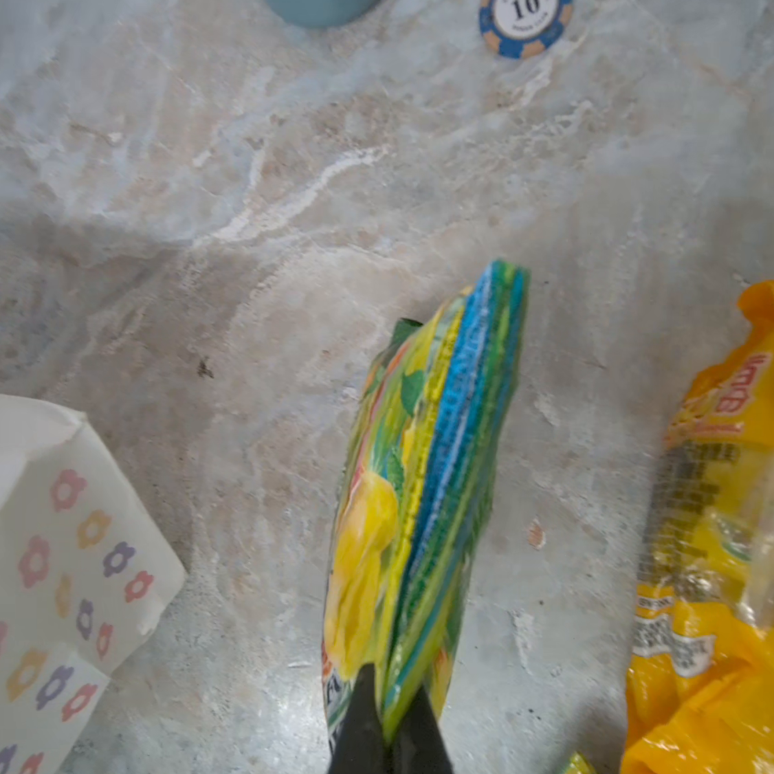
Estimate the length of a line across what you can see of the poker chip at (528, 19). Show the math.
Real size: about 4.0 cm
Endpoints: (479, 19), (570, 19)
Size in pixels = 570 - 479 = 91 px
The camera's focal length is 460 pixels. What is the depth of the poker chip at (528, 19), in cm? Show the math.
Depth = focal length * real size / size in pixels = 460 * 4.0 / 91 = 20.2 cm
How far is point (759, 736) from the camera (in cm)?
14.1
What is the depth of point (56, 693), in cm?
17.2
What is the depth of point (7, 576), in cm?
14.3
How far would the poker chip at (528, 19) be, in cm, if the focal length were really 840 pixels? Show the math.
Depth = focal length * real size / size in pixels = 840 * 4.0 / 91 = 36.9 cm
